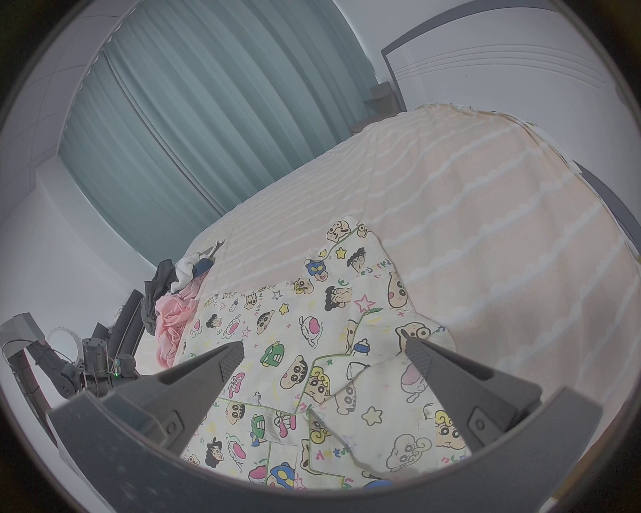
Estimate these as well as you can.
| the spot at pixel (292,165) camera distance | 1331 mm |
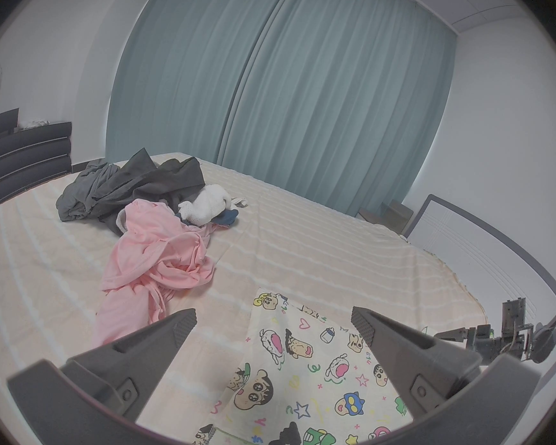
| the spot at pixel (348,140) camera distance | 1221 mm |
